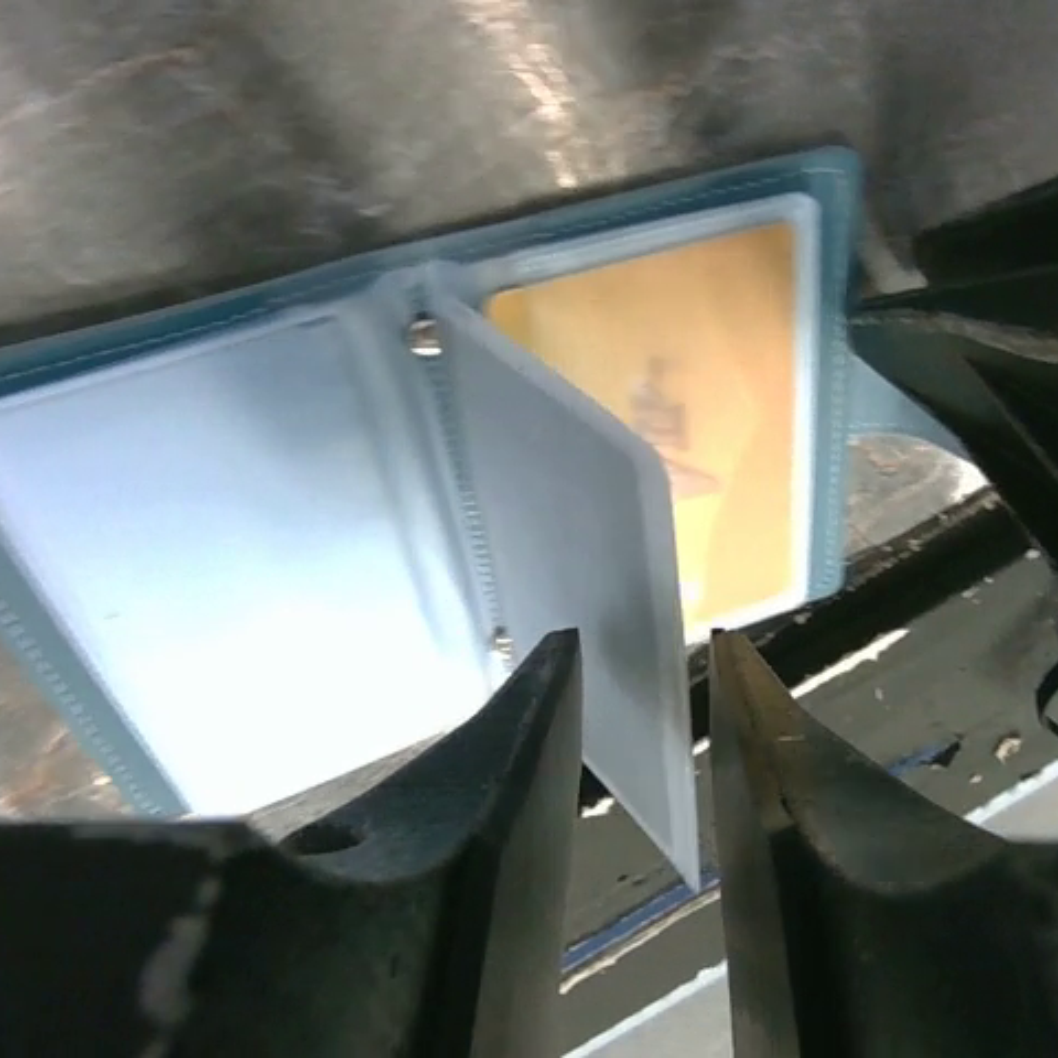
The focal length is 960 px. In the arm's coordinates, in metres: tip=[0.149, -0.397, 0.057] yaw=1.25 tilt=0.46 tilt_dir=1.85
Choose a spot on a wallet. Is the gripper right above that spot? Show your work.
Wallet: at (267, 497)
Spot straight below the gripper: (643, 650)
Offset right in the picture ≈ -0.050 m
Offset up in the picture ≈ 0.017 m
Picture right, in the arm's axes = (cos(yaw), sin(yaw)) = (cos(1.25), sin(1.25)) = (0.315, 0.949)
Picture up, in the arm's axes = (-sin(yaw), cos(yaw)) = (-0.949, 0.315)
Move = offset right × picture right + offset up × picture up = -0.050 × (0.315, 0.949) + 0.017 × (-0.949, 0.315) = (-0.032, -0.042) m
Target = tip + move = (0.149, -0.397) + (-0.032, -0.042) = (0.117, -0.439) m
Distance to move = √((-0.032)² + (-0.042)²) = 0.053 m
Lined up (within 0.02 m)? 0.053 ≥ 0.02, so no
